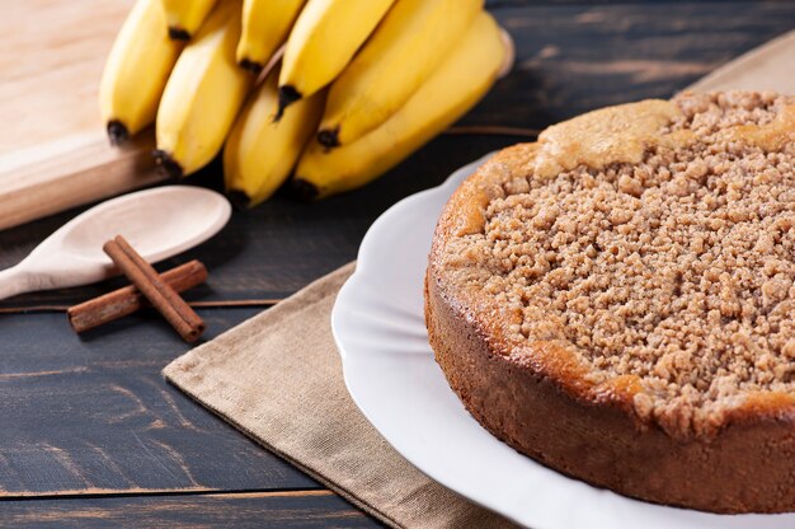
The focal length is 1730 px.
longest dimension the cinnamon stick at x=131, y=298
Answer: ~7.4 centimeters
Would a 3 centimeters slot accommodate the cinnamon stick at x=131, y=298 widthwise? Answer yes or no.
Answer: Yes
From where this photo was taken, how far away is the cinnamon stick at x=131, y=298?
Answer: ~86.7 centimeters
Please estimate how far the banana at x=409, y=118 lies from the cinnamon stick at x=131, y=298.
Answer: ~19.3 centimeters
